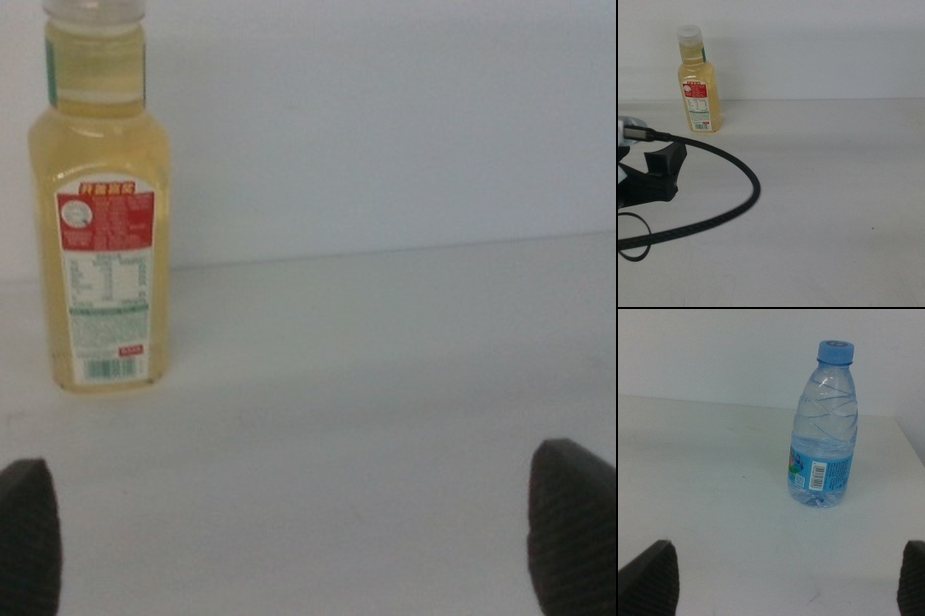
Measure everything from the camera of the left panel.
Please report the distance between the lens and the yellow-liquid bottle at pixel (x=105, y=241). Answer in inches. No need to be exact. Depth: 14 in.
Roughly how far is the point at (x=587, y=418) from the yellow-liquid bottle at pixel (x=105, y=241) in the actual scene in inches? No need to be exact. It comes to 12 in.
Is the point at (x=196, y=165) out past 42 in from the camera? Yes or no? No.
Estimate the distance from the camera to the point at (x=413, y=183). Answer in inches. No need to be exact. Around 21 in.
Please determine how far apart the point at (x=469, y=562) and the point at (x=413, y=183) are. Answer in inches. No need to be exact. About 11 in, straight-line.
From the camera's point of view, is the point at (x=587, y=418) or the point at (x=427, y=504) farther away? Farther: the point at (x=587, y=418)
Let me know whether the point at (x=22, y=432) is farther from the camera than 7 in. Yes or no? Yes.
